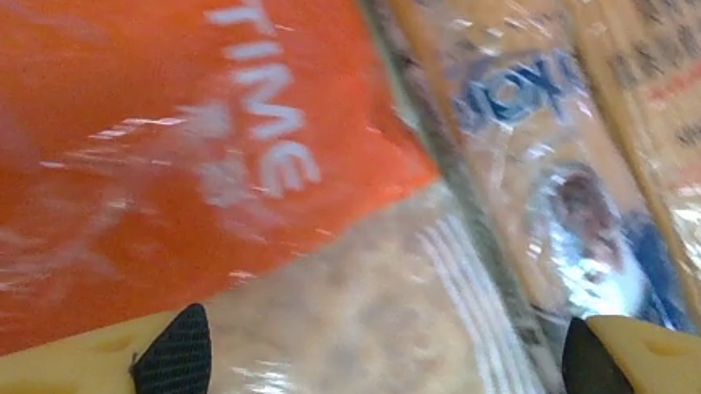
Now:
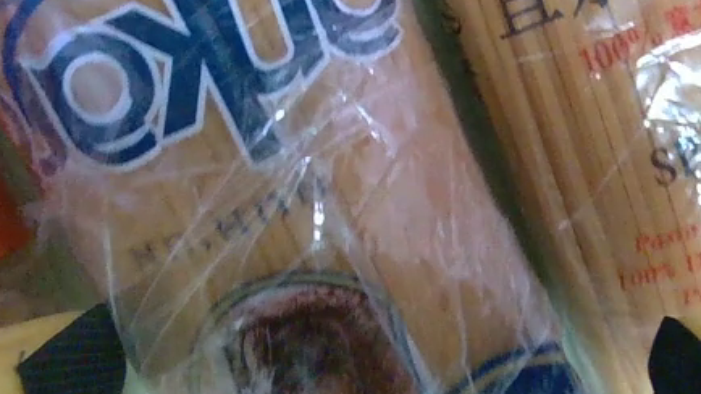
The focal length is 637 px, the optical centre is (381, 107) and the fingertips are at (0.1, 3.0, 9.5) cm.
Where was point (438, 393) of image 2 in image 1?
[621, 220]
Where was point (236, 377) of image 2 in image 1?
[553, 205]
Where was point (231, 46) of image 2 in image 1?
[551, 81]
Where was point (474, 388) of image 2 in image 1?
[634, 223]
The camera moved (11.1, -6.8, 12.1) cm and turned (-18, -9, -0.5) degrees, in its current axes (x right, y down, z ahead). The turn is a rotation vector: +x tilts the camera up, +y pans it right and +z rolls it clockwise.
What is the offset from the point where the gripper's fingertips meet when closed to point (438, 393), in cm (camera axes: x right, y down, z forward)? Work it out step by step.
In image 1: (621, 220)
Lens distortion: small
Without the rotation = (621, 220) rotated by (18, 9, 0.5) degrees = (742, 21)
Disparity in y = 21 − 393 = -372 px
Pixels from centre = 21 − 107 = -86 px
Depth = (focal length × move down − pixels from centre × move ahead) ÷ disparity = (637 × (-6.8) − (-86) × 12.1) ÷ (-372) = (-4331.6 − (-1040.6)) ÷ (-372) = -3291 ÷ (-372) = 8.8 cm
Right of the camera = (x − centre x) × depth ÷ focal length = (438 − 381) × 8.8 ÷ 637 = 0.8 cm
Down from the camera = (y − centre y) × depth ÷ focal length = (393 − 107) × 8.8 ÷ 637 = 4.0 cm
From the fingertips = (right, down, depth) − fingertips = (0.8, 4.0, 8.8) − (0.1, 3.0, 9.5) = (0.7, 1.0, -0.7) cm
Between the fingers? yes
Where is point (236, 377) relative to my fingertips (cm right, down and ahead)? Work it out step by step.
In image 1: (553, 205)
Lens distortion: small
Without the rotation = (553, 205) rotated by (18, 9, 0.5) degrees = (667, 5)
Disparity in x = 667 − 236 = 431 px
Pixels from centre = 667 − 381 = 286 px
Depth = (focal length × move right − pixels from centre × move ahead) ÷ disparity = (637 × 11.1 − 286 × 12.1) ÷ 431 = (7070.7 − 3460.6) ÷ 431 = 3610.1 ÷ 431 = 8.4 cm
Right of the camera = (x − centre x) × depth ÷ focal length = (236 − 381) × 8.4 ÷ 637 = -1.9 cm
Down from the camera = (y − centre y) × depth ÷ focal length = (377 − 107) × 8.4 ÷ 637 = 3.6 cm
From the fingertips = (right, down, depth) − fingertips = (-1.9, 3.6, 8.4) − (0.1, 3.0, 9.5) = (-2.0, 0.6, -1.1) cm
Between the fingers? maybe
